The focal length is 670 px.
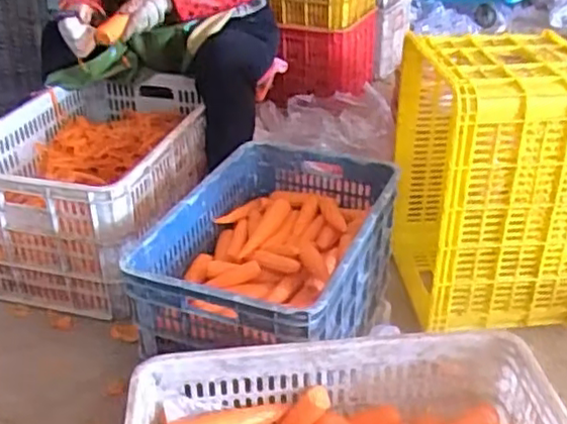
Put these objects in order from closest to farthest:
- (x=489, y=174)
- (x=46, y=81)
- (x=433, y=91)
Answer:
1. (x=489, y=174)
2. (x=433, y=91)
3. (x=46, y=81)

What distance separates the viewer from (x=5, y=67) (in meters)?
2.13

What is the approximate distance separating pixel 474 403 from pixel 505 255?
0.37 m

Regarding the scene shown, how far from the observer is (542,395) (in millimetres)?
855

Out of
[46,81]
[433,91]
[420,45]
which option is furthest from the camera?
[46,81]

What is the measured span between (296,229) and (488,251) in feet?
1.27

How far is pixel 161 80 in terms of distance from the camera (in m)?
1.73

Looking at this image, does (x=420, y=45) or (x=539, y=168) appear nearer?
(x=539, y=168)

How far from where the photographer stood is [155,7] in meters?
1.58

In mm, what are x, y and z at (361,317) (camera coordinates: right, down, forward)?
(151, 205, 1319)

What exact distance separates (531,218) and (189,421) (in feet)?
2.30

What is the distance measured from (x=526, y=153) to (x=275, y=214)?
53.2 centimetres

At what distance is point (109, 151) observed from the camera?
1.64 metres

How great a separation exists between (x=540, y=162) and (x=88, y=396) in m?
0.90

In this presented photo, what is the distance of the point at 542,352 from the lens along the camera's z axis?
51.38 inches

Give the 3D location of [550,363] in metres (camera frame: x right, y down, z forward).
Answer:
(0.503, 0.286, 1.283)

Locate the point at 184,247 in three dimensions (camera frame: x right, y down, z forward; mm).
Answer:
(-191, 69, 1298)

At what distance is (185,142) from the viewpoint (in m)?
1.48

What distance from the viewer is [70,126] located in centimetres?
162.2

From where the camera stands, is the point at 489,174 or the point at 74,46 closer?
the point at 489,174

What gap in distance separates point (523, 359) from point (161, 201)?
80.8 centimetres

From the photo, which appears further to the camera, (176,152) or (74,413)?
(176,152)

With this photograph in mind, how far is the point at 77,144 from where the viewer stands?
5.261 ft
